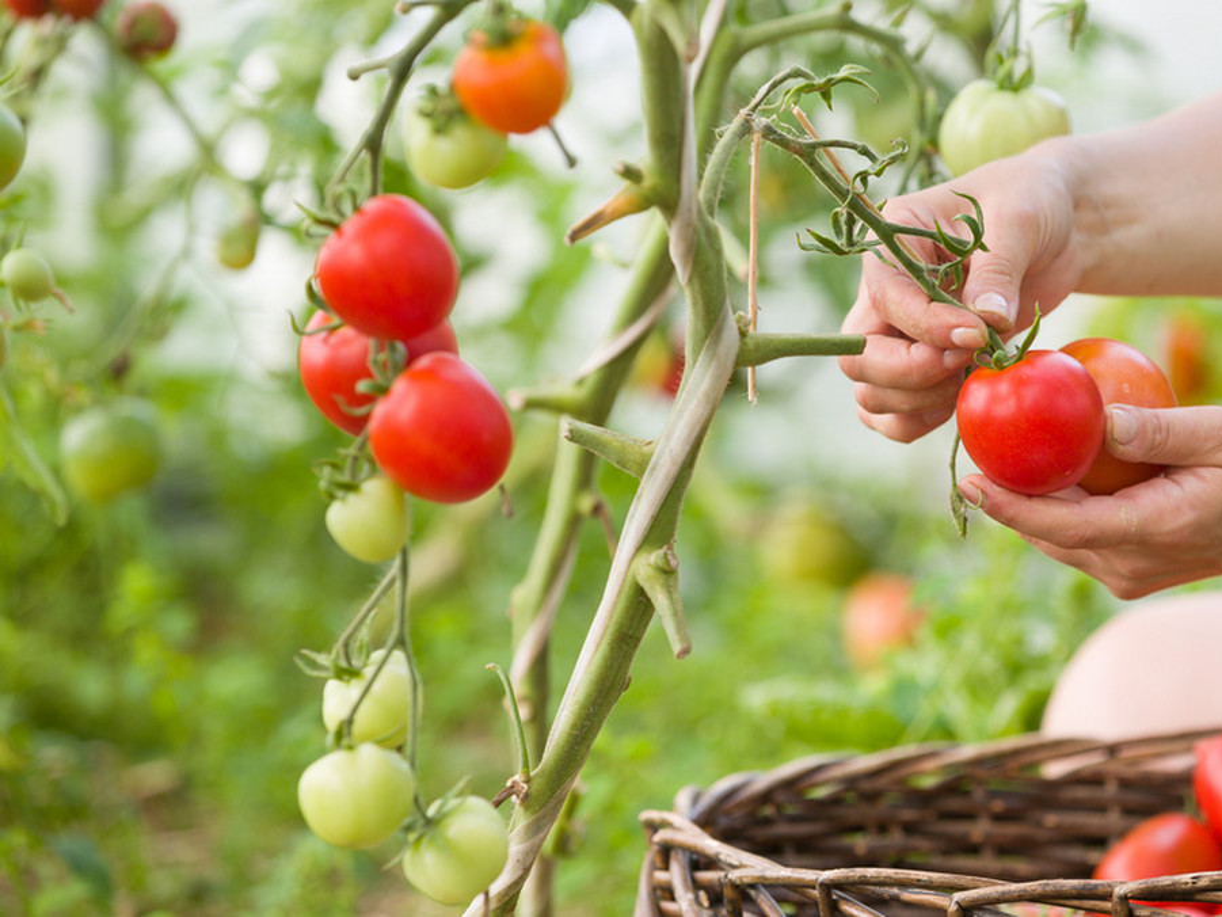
Work out how far the green unripe tomato at (996, 124) is from the camera's viewpoint. Answer in cm. Digits only. 78
What depth does the camera see the tomato on vine at (351, 365) at, in cm? Digits only. 61
Estimate how far the green unripe tomato at (996, 124) lies from the tomato on vine at (351, 365) in the physical scene. Answer in cm. Digits only. 32
